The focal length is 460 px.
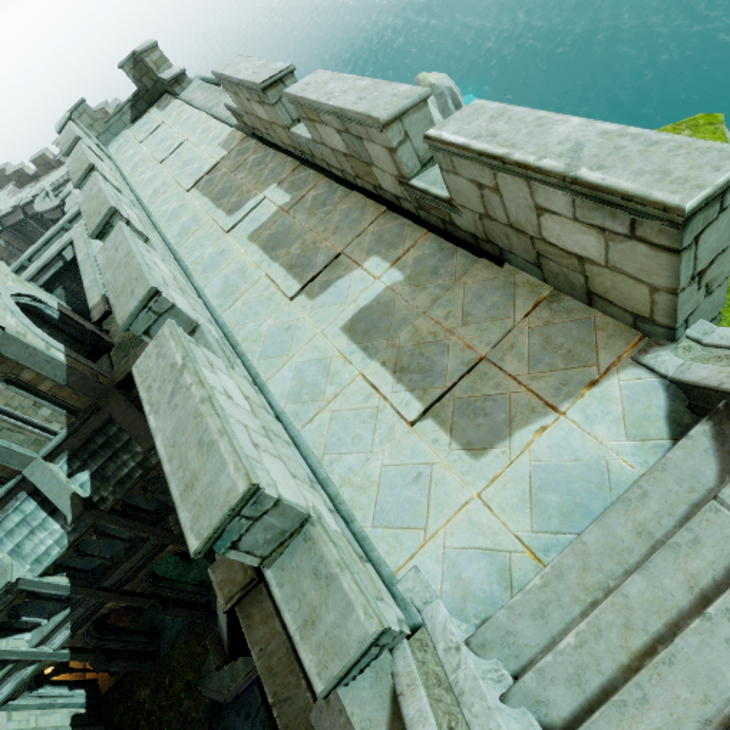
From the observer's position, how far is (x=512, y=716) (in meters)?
2.57

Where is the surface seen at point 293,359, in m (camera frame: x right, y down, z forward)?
(-0.85, -0.08, 5.31)

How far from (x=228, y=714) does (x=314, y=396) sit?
67.5 ft

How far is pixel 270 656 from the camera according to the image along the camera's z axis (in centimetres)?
791

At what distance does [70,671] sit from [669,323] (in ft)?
83.6

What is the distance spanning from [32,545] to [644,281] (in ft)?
61.1

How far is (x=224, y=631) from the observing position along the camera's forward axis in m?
9.53

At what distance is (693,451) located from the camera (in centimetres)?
303

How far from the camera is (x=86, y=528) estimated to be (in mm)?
15085

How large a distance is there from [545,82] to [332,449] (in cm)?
5623

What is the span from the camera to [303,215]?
683cm

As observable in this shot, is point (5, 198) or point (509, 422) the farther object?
point (5, 198)

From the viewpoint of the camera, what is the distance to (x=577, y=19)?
5038 centimetres

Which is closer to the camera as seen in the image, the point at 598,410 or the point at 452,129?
the point at 598,410

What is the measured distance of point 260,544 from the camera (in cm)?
332

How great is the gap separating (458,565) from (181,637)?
22796mm

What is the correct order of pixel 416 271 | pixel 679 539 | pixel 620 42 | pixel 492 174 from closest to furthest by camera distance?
pixel 679 539 < pixel 492 174 < pixel 416 271 < pixel 620 42

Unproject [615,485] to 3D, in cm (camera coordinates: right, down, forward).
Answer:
(171, 82, 330)

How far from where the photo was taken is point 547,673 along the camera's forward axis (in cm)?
264

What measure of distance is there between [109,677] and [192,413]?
81.0 feet

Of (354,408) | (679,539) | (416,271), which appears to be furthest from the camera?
(416,271)

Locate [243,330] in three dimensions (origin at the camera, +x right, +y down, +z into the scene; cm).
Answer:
(-165, -47, 604)

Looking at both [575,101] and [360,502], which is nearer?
[360,502]
